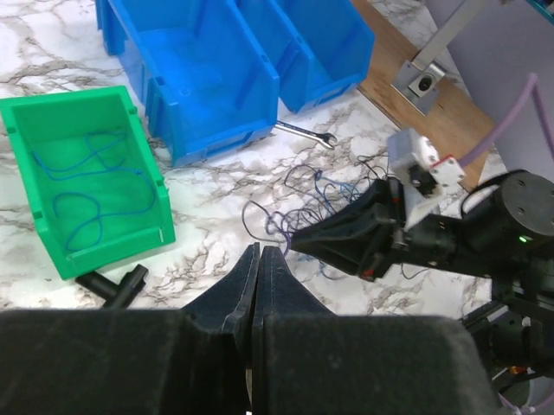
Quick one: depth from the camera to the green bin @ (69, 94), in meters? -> The depth is 0.350 m.
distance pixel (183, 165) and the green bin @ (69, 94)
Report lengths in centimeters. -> Just about 15.4 cm.
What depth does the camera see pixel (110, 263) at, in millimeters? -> The camera is 365 mm from pixel (110, 263).
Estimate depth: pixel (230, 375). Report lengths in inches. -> 2.2 in.
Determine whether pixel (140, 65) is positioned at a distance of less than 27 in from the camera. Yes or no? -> yes
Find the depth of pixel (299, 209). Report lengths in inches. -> 20.1 in.
